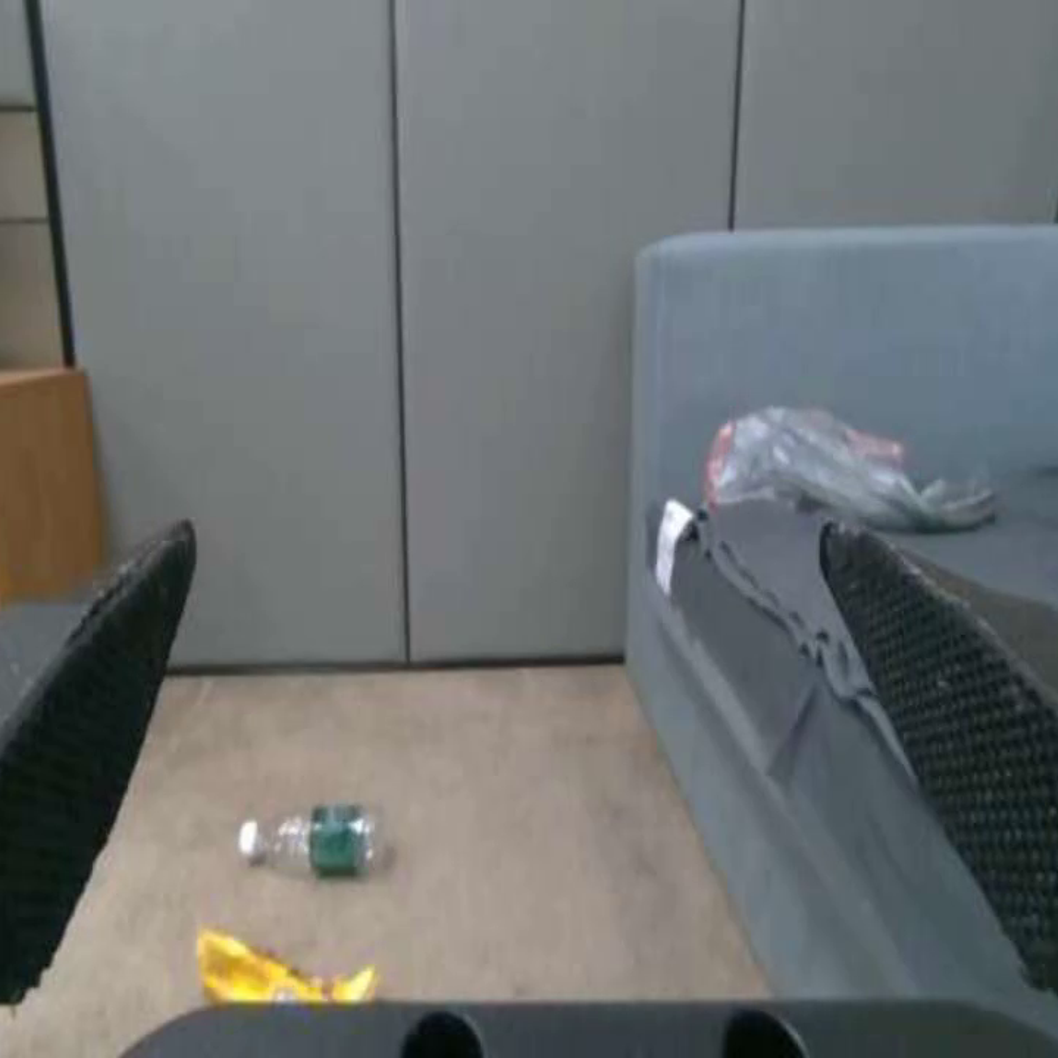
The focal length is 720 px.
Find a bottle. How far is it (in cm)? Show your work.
Pixel: (329, 842)
Opposite edges: (240, 840), (381, 840)
Apparent span = 381 - 240 = 141 px
Physical span ~ 17.8 cm
Distance from the camera = focal length * physical span / apparent span = 720 * 17.8 / 141 = 90.9 cm
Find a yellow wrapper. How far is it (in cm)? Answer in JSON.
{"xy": [237, 974], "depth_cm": 70.7}
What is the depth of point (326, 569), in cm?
128.5
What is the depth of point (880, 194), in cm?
113.9
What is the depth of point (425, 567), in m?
1.284
